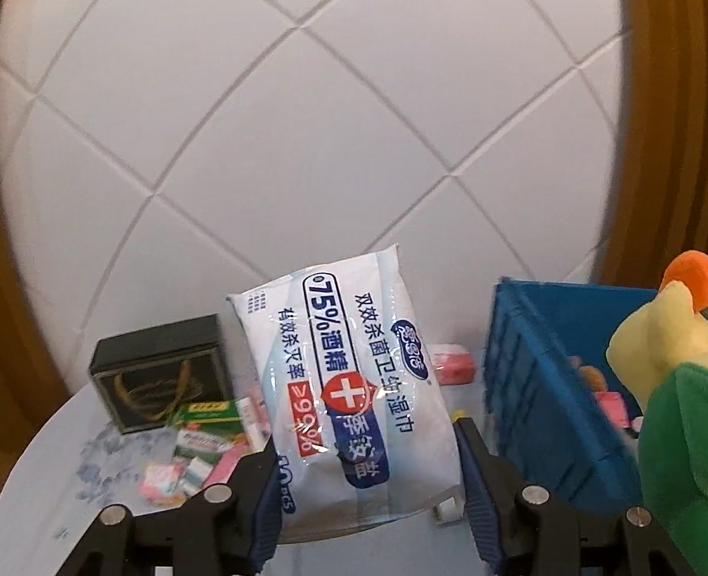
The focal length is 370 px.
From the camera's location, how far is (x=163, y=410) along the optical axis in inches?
24.95

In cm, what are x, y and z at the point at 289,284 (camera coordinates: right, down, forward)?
(-2.3, -0.2, 13.2)

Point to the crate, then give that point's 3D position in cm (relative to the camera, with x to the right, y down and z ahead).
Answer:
(542,393), at (22.7, 12.3, 38.8)

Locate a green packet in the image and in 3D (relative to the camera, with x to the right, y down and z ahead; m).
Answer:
(211, 414), at (-0.278, 0.235, 0.637)

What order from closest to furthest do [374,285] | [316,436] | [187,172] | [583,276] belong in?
[316,436], [374,285], [187,172], [583,276]

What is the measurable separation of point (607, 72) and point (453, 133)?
1.517 feet

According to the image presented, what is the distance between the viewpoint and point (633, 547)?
0.042 metres

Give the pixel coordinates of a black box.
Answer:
(160, 375)

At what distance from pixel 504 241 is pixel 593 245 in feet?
0.941

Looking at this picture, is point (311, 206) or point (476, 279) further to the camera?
point (476, 279)

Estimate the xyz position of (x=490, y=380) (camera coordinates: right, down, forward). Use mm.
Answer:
(238, 159, 595)

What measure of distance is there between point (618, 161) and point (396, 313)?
0.948m

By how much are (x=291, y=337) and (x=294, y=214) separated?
629mm

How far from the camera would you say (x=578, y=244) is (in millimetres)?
810

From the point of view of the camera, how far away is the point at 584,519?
0.059 meters

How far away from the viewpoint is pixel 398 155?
2.254 feet

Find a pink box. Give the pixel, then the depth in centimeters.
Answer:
(452, 366), 76.5 centimeters

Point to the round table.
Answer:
(35, 512)

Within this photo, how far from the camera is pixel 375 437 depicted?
0.308ft

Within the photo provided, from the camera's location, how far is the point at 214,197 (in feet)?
2.221

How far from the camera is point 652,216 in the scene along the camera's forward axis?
66.4 cm

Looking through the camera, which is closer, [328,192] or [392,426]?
[392,426]
